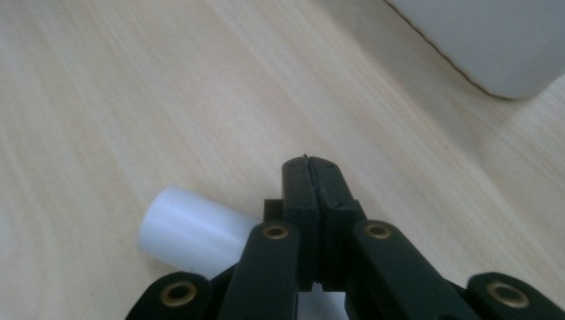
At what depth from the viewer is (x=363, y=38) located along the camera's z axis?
0.552 feet

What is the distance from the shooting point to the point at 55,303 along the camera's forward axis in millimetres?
107

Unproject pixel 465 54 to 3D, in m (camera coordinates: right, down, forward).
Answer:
(0.091, -0.053, 0.152)

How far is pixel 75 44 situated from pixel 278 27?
104mm

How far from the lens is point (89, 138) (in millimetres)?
132

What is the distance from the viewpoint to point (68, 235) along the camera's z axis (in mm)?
116

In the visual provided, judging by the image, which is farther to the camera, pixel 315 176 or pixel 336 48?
pixel 336 48

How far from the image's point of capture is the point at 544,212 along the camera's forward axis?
13.7 centimetres

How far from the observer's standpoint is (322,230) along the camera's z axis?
0.08 meters

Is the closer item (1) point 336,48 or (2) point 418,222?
(2) point 418,222

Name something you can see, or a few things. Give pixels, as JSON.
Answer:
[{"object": "white tube", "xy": [187, 232]}]

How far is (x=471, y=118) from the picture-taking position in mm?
154

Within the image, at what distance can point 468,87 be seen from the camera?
16.1 centimetres

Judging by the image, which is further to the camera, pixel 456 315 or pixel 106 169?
pixel 106 169

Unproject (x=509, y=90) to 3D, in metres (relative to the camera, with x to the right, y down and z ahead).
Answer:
(0.111, -0.034, 0.150)

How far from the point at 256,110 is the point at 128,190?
0.07 meters

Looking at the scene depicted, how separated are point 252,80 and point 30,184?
10.5 cm

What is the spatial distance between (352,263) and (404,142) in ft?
0.30
